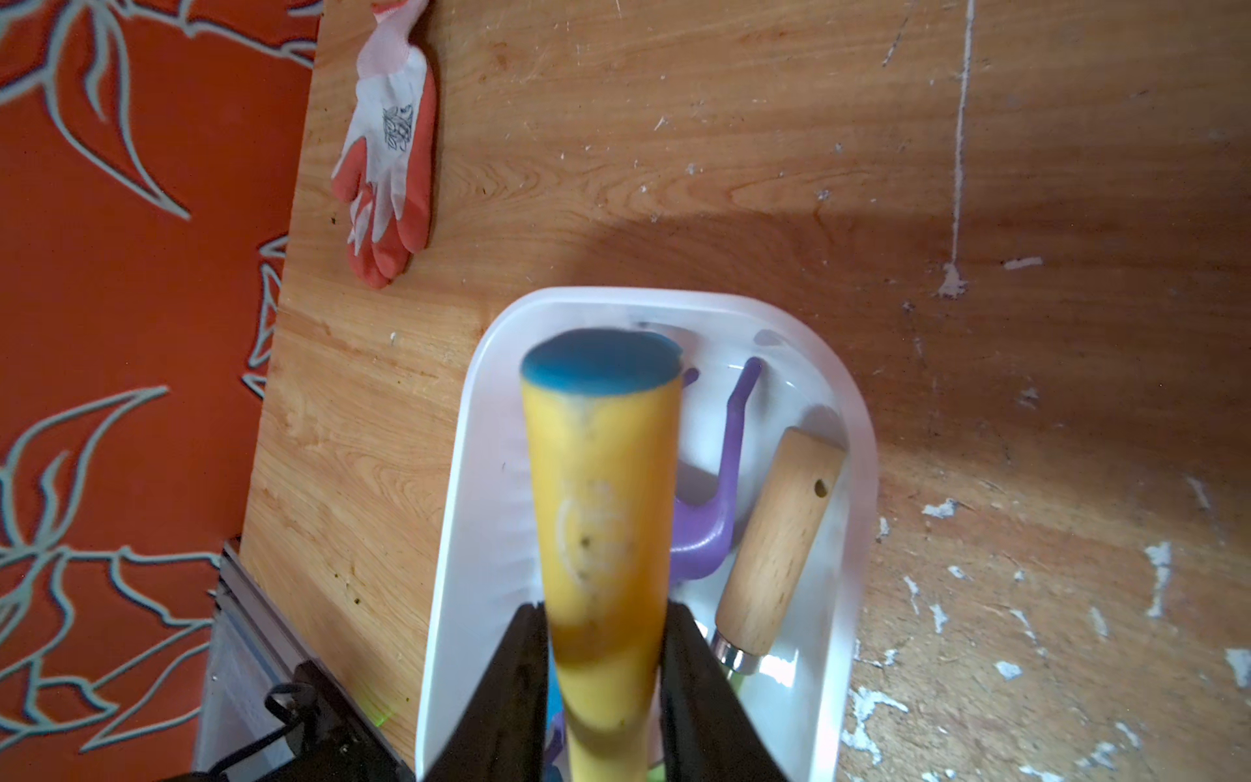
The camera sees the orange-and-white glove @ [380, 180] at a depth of 0.328 metres.
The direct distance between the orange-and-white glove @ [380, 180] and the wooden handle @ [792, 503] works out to 0.344 metres.
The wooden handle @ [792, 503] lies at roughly 0.164 metres from the camera.
